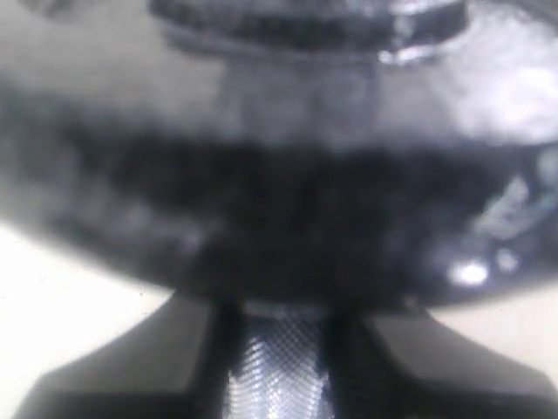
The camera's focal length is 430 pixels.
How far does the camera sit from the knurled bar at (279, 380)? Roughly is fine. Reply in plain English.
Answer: Close to 10 centimetres.
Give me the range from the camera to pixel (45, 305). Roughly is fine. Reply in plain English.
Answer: Pixel (45, 305) sits about 19 centimetres away.
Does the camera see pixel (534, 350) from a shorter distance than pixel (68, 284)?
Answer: No
